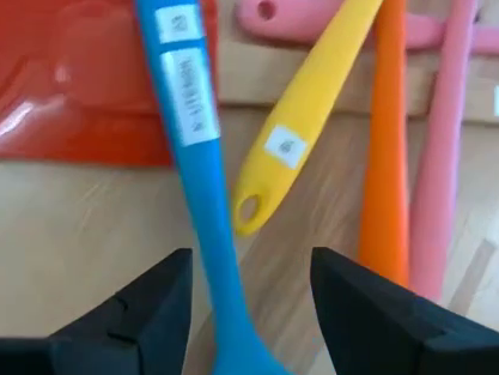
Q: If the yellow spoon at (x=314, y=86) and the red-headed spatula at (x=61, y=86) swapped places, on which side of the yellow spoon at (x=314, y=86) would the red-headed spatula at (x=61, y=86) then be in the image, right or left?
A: right
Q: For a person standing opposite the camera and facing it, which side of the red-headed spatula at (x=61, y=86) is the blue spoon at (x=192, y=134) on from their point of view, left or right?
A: left
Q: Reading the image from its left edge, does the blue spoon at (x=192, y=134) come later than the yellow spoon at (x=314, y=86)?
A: no
